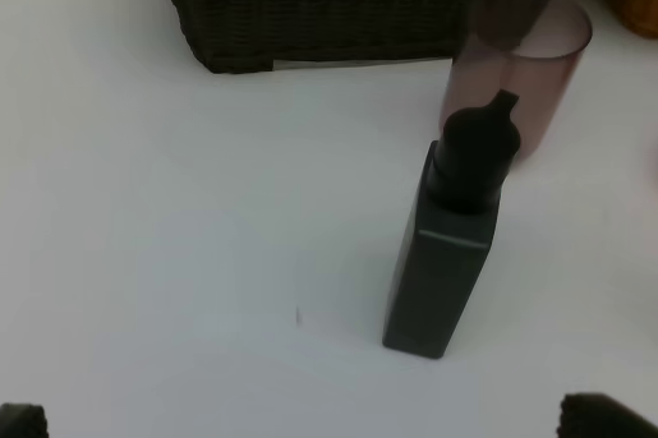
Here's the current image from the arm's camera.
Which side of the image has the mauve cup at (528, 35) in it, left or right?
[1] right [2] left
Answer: [1]
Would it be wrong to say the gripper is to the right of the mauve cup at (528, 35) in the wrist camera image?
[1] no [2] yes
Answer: [2]
